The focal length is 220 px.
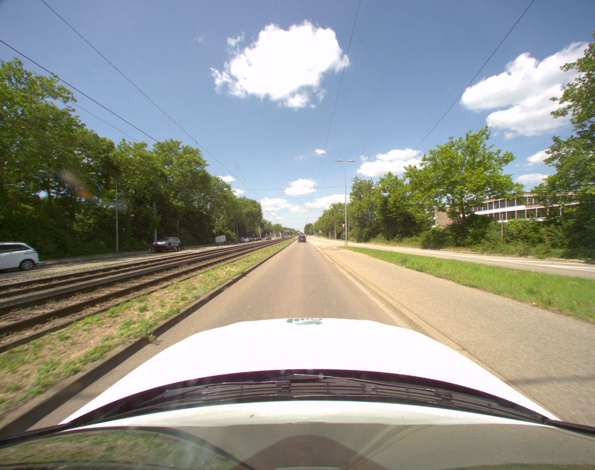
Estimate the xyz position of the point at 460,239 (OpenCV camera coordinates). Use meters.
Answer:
(16.33, 0.60, 22.92)

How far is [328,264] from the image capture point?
37.3 feet

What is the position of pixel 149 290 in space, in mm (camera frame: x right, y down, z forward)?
(-4357, 1590, 6361)

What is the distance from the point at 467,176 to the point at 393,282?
22.1 meters

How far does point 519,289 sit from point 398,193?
30135 mm

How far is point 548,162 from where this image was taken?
647 inches

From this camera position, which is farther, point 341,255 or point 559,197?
point 559,197

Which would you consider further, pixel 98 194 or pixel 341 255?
pixel 98 194

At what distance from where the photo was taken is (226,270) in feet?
27.6

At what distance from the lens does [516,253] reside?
1739 cm

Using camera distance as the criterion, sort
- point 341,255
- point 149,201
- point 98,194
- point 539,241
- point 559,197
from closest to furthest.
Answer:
point 341,255 → point 559,197 → point 539,241 → point 98,194 → point 149,201

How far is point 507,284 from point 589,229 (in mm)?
16833

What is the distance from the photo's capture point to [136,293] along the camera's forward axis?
6104mm

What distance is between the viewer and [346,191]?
26.1 meters

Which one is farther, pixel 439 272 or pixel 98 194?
pixel 98 194

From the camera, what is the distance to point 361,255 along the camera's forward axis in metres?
13.4

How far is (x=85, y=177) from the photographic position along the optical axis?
20624 mm

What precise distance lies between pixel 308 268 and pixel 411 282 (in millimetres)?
4963

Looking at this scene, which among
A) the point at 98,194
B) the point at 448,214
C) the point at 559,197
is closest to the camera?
the point at 559,197

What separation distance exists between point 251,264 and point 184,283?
160 inches

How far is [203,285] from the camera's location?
6120mm

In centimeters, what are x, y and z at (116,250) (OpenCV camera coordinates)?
(-2189, 200, 2637)

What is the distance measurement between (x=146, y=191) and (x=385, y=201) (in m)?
34.7
